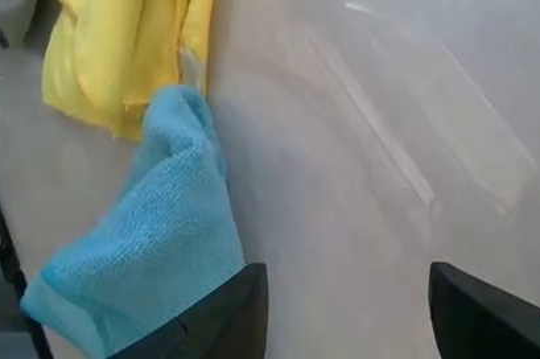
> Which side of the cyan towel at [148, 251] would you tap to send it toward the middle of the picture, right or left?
Left
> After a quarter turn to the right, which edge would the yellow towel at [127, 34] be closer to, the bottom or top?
Top
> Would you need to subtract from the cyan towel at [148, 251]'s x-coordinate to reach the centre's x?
No
